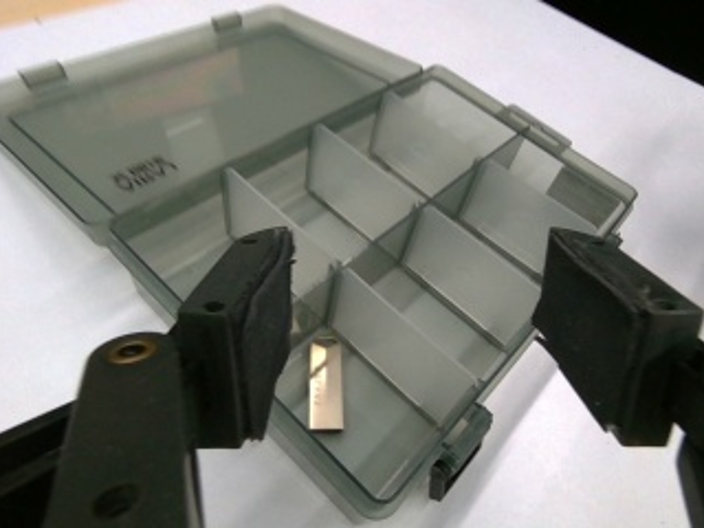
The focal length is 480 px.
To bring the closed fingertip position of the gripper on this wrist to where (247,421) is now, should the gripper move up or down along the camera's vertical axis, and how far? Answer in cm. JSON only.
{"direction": "down", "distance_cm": 1.7}

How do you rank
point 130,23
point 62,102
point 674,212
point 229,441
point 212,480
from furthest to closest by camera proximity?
point 130,23
point 674,212
point 62,102
point 212,480
point 229,441

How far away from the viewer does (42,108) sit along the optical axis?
0.25 metres

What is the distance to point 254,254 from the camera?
9.0cm

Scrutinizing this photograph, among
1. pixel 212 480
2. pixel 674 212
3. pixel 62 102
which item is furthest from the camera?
pixel 674 212

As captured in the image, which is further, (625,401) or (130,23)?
(130,23)

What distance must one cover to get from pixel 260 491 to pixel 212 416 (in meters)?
0.10

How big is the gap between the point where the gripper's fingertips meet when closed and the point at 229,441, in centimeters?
5.6

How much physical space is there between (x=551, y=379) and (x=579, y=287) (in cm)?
13.2

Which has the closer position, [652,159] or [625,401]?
[625,401]

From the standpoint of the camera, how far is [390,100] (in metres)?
0.24

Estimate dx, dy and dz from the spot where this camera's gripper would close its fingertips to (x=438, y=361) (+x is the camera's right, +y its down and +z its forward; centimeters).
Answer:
(1.1, 2.5, 4.6)

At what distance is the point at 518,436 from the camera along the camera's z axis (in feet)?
0.60

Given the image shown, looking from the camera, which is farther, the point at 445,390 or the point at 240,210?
the point at 240,210

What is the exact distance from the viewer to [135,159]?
24.2cm

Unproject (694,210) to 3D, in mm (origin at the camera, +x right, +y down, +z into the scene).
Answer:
(223, -35, 293)

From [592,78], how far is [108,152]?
36.2cm

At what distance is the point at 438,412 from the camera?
17.4 cm

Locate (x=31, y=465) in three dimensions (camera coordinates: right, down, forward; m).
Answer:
(-0.039, 0.025, 0.061)

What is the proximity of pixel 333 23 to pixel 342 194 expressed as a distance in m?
0.20

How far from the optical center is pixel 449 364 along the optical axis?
0.15 metres

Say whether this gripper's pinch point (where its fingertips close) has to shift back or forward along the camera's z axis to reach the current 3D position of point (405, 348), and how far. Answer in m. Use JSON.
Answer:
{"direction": "forward", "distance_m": 0.056}

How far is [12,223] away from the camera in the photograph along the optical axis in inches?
8.41

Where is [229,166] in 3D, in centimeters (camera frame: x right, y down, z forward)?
(-4.9, -4.0, 19.8)

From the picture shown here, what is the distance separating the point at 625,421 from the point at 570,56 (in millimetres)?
411

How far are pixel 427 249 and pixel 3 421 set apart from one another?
0.541 feet

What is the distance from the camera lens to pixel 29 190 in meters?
0.23
